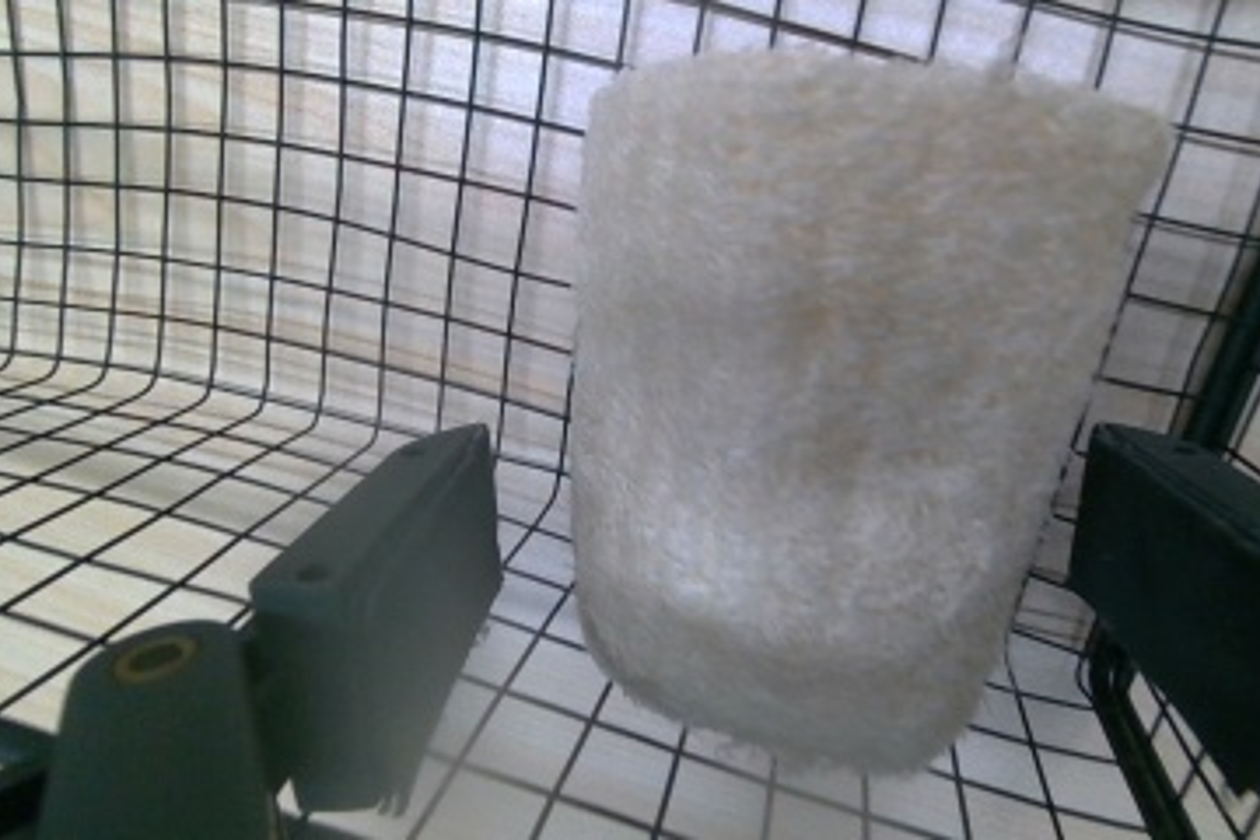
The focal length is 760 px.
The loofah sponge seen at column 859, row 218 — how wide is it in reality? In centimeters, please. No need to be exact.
5 centimeters
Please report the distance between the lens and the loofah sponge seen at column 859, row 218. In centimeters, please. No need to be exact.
7 centimeters
